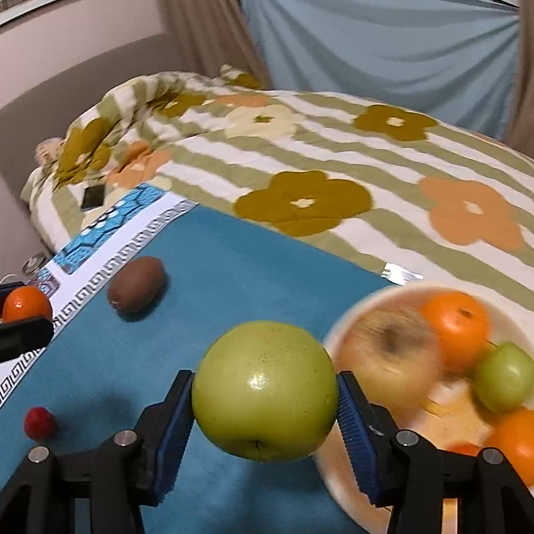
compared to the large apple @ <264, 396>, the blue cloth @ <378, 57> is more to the right in this shot.
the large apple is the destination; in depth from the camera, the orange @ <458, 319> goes closer
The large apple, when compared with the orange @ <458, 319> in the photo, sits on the left.
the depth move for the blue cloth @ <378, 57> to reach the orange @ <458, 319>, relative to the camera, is closer
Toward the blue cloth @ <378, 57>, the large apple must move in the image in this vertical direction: up.
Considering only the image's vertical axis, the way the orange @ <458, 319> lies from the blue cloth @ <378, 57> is down.
